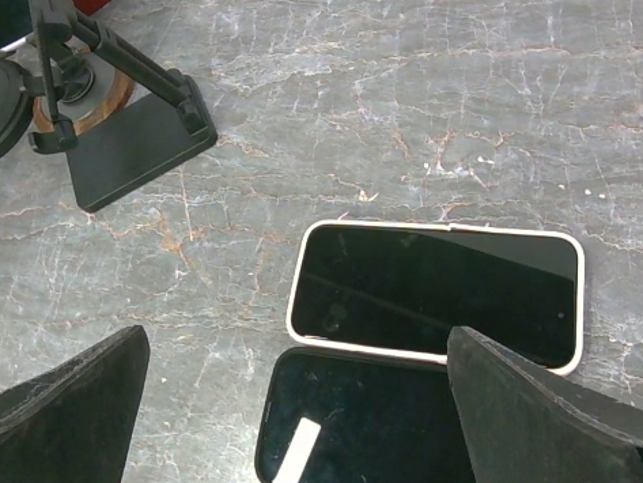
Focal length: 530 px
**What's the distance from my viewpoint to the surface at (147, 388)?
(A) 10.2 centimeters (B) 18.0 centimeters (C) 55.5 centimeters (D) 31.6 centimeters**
D

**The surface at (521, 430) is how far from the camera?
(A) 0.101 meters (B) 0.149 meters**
A

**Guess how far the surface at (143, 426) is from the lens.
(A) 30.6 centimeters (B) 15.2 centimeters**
A

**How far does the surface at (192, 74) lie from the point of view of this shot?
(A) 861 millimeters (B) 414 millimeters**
B

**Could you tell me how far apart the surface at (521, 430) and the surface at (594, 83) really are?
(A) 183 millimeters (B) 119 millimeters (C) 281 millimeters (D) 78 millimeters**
C

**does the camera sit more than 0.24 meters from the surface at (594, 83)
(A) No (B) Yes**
B

